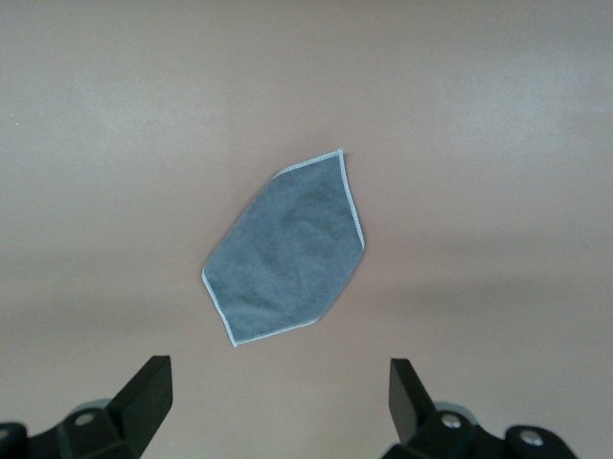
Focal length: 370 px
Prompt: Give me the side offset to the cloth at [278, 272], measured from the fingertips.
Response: left by 3.1 centimetres

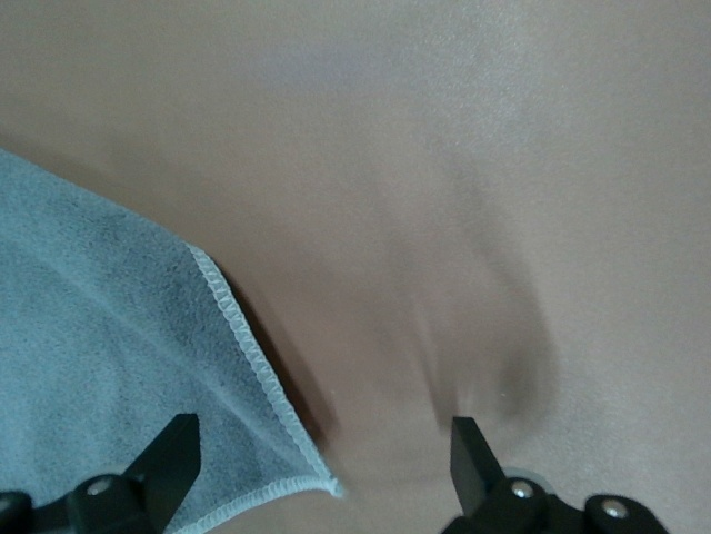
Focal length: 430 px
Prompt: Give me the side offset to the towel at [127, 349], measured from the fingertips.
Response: left by 9.1 centimetres

